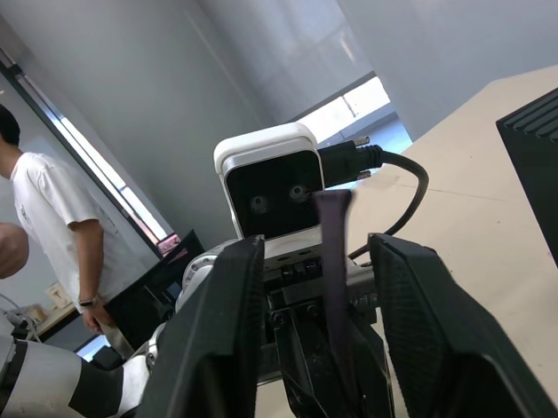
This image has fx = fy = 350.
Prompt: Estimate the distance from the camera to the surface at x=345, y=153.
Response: About 17.5 cm.

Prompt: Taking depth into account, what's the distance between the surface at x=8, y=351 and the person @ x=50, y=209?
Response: About 102.1 cm.

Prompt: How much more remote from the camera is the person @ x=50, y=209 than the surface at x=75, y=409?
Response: About 84.2 cm.

